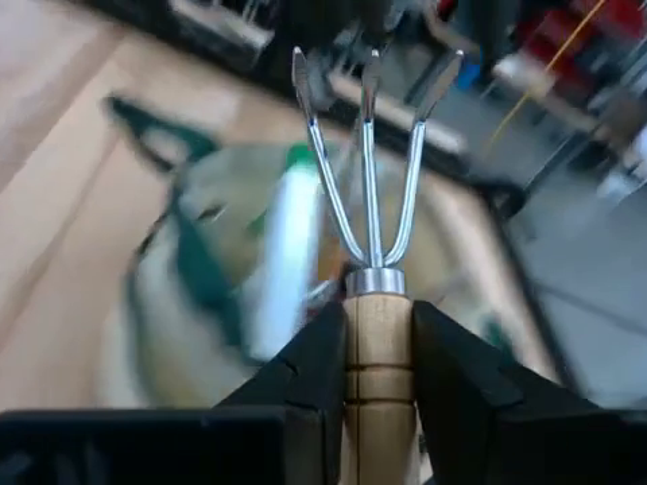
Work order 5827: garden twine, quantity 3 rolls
How much distance separates the camera from the three-pronged hand rake at (x=368, y=148)? Reply in plain English.
It's 119 mm away.
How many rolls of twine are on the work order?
3 rolls
Point (x=128, y=92) from point (x=395, y=387), distance? Reply in plain English.
It comes to 427 mm.
Work out whether point (x=128, y=92) or point (x=481, y=359) is the more distant one. Reply in plain English.
The farther one is point (x=128, y=92).
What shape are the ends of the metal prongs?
The ends are flattened and pointed, like small narrow spades.
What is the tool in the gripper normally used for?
It is normally used for loosening and raking soil in a garden.
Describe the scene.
A black gripper holds a hand cultivator with a wooden handle and shiny metal prongs. Behind it, out of focus, a pale fabric bag or basket with dark green trim sits on a wooden surface with a few items inside. A grey floor and some cluttered red and dark things are blurred in the background.
